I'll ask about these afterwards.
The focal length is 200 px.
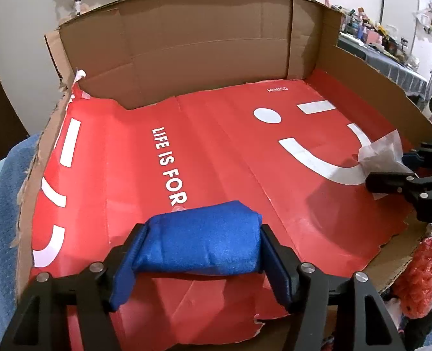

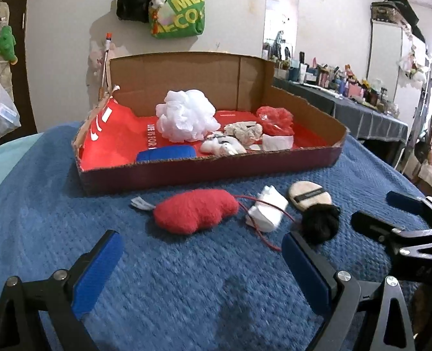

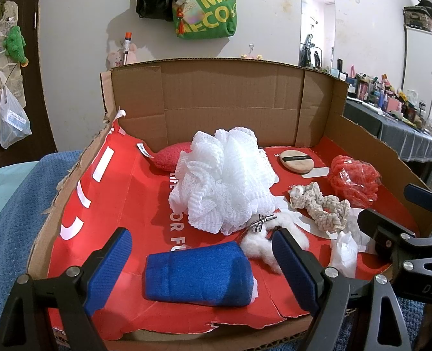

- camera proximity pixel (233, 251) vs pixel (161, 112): Pixel (233, 251).
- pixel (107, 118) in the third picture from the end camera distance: 18.0cm.
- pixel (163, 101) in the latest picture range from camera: 24.8cm.
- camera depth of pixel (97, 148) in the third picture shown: 17.4cm.
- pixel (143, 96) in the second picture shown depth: 37.4cm.
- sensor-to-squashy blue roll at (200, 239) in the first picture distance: 9.9cm.
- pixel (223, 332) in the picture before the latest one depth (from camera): 9.8cm.
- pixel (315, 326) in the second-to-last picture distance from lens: 9.8cm.
